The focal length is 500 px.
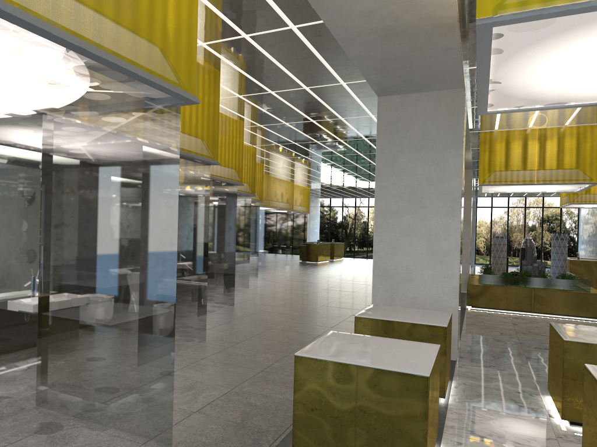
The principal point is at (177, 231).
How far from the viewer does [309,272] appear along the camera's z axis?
3015cm

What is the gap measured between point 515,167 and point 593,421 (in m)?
13.6

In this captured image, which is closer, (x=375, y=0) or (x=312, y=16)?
(x=375, y=0)

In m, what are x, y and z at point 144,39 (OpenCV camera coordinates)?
(-0.30, -1.82, 4.72)

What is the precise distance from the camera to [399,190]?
1034 centimetres

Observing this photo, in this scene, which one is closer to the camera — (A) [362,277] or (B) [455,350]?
(B) [455,350]

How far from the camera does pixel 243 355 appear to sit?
9658 mm

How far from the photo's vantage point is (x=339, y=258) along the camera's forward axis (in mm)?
45391

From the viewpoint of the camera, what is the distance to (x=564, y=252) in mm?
17465

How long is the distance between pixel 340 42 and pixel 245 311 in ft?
29.8

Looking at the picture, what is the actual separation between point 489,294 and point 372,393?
1434 centimetres

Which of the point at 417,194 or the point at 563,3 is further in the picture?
the point at 417,194

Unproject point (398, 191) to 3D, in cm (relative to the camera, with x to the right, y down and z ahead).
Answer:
(460, -82, 1035)

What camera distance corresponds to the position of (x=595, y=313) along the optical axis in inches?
593

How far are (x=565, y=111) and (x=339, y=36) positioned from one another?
395 inches

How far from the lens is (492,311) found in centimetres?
1635

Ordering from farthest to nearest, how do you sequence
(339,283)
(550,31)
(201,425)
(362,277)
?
(362,277) > (339,283) > (201,425) > (550,31)

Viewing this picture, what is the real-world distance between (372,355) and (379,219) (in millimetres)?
5922

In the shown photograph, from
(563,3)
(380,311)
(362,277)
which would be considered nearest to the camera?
(563,3)

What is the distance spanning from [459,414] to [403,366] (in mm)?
2842

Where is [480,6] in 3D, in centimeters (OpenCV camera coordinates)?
(239, -177, 391)

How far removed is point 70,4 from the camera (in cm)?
386

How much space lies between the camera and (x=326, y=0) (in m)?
6.25
